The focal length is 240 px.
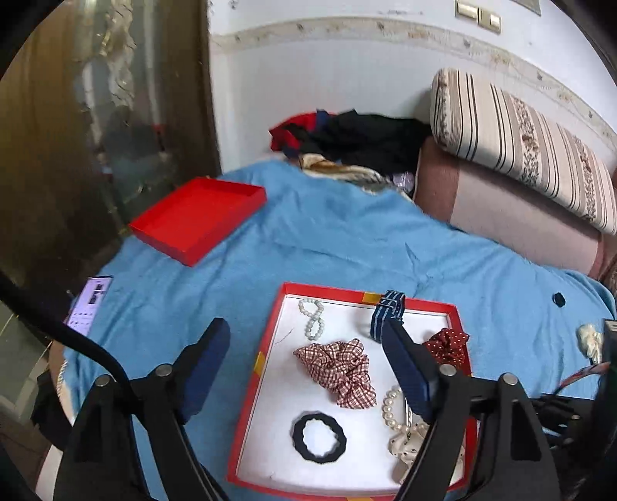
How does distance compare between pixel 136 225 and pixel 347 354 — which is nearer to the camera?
pixel 347 354

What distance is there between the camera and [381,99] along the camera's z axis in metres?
0.643

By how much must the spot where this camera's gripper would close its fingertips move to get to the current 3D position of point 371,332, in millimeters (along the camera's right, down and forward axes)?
(77, 55, 138)

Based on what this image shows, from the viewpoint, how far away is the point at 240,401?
8.78 inches

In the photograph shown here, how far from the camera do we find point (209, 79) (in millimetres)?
723

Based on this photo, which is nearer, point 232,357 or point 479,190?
point 232,357

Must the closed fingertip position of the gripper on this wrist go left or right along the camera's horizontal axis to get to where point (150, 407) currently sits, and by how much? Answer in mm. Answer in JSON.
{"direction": "left", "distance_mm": 48}

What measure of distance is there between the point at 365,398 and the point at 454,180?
54.3 centimetres

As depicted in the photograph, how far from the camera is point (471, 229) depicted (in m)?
0.514

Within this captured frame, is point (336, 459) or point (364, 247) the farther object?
point (364, 247)

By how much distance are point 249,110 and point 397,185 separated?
0.726 meters

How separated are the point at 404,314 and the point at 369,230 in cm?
20.1

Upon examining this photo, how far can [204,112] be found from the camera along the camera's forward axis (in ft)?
2.652

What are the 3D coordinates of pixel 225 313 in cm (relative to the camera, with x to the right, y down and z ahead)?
(-11.4, 7.7, 31.4)

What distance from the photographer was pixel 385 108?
2.153 feet

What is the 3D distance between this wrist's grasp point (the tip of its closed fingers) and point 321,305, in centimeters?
19.9

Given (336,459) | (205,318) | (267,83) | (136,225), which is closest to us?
(336,459)

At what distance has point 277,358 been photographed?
265 millimetres

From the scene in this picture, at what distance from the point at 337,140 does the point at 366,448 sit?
716mm

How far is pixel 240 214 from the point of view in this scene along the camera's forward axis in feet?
1.453

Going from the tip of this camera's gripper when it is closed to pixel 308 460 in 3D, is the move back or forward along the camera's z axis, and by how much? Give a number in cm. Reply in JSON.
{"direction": "forward", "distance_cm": 4.1}

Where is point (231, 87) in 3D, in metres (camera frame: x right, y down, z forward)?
(-0.336, -0.762, 0.820)

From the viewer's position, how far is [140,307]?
0.298 metres

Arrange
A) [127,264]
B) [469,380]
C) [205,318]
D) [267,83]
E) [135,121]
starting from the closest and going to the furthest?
[469,380], [205,318], [127,264], [135,121], [267,83]

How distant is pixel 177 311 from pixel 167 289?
0.052 m

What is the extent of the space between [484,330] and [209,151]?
115.0 cm

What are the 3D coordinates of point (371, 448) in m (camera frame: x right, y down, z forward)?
(0.068, 0.200, 0.182)
